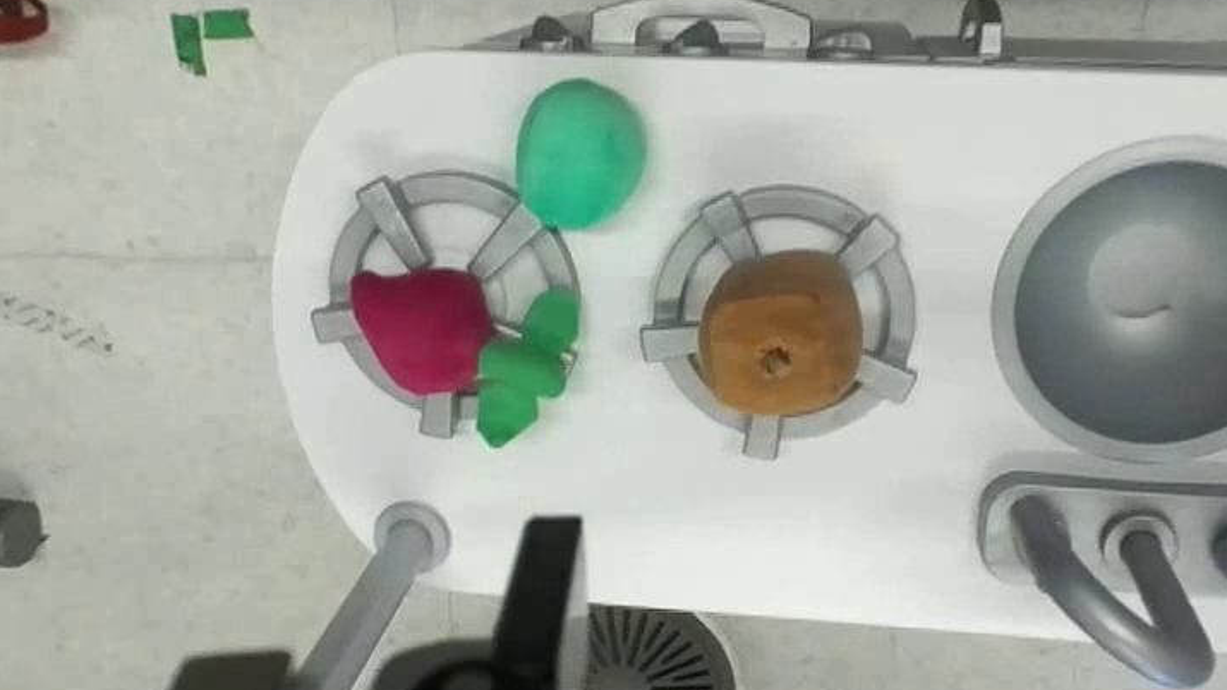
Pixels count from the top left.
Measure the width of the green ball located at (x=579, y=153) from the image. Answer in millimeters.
62mm
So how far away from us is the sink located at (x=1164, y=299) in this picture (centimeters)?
62.7cm
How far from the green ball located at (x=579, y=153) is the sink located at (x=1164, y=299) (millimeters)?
297mm
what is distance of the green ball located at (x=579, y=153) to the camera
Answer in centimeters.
56.7cm
